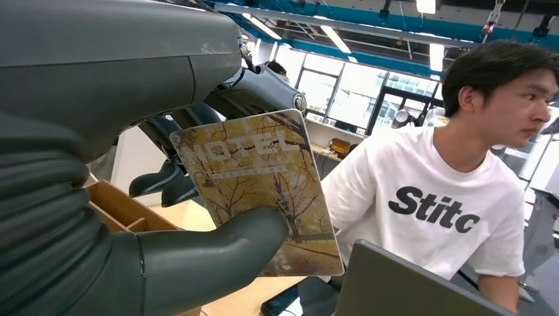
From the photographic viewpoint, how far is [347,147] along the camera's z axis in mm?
2623

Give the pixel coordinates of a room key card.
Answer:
[260,187]
